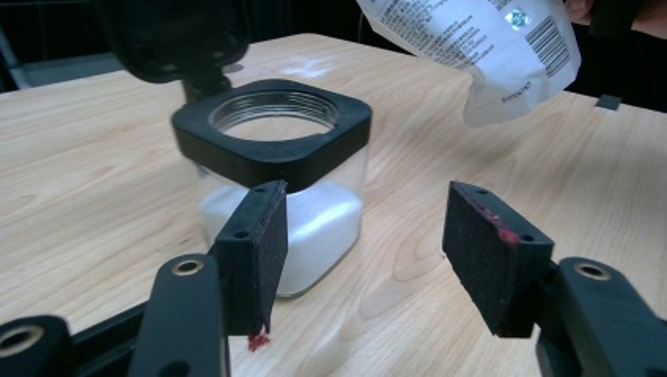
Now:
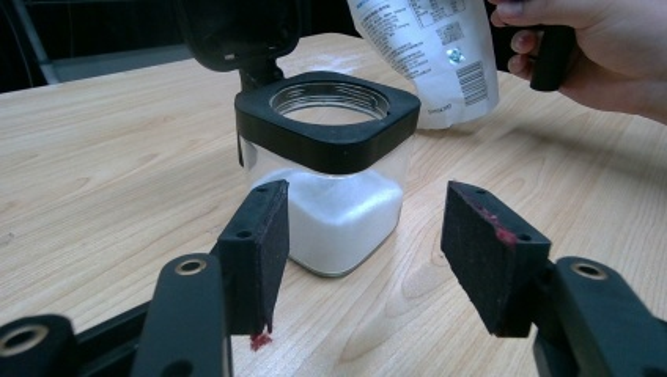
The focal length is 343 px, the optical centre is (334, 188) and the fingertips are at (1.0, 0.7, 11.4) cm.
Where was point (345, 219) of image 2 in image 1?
[294, 238]
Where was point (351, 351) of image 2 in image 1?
out of view
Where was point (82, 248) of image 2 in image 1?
[18, 275]
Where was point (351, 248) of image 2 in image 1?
[305, 267]
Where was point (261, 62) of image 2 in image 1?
[206, 71]
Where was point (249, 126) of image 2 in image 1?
[186, 144]
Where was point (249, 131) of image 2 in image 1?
[187, 149]
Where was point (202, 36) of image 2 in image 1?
[132, 46]
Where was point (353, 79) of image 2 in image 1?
[305, 87]
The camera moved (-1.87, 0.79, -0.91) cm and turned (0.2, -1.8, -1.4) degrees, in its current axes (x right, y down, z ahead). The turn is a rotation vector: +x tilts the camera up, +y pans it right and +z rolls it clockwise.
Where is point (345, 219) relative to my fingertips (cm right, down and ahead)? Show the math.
Same point in image 1: (294, 238)
Lens distortion: small
Corrected for the turn = (294, 238) rotated by (-0.2, 1.8, 1.4) degrees = (304, 238)
Parallax in x = 304 - 345 = -41 px
Pixels from centre = 304 - 334 = -30 px
Depth = (focal length * move right - pixels from centre * move ahead) / parallax = (343 * (-1.87) - (-30) * (-0.91)) / (-41) = (-641.41 - 27.3) / (-41) = -668.71 / (-41) = 16.3 cm
Right of the camera = (x - centre x) * depth / focal length = (345 - 334) * 16.3 / 343 = 0.5 cm
Down from the camera = (y - centre y) * depth / focal length = (219 - 188) * 16.3 / 343 = 1.5 cm
From the fingertips = (right, down, depth) - fingertips = (0.5, 1.5, 16.3) - (1.0, 0.7, 11.4) = (-0.5, 0.8, 4.9) cm
Would the fingertips close on that exact spot? no
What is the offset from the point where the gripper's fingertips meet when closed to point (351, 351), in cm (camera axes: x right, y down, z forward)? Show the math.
Same point in image 1: out of view, so can't triangulate
Depth by eye: about 14.7 cm
Right of the camera = (x - centre x) * depth / focal length = (351 - 334) * 14.7 / 343 = 0.7 cm
Down from the camera = (y - centre y) * depth / focal length = (351 - 188) * 14.7 / 343 = 7.0 cm
From the fingertips = (right, down, depth) - fingertips = (0.7, 7.0, 14.7) - (1.0, 0.7, 11.4) = (-0.3, 6.3, 3.3) cm
Would the fingertips close on that exact spot? no
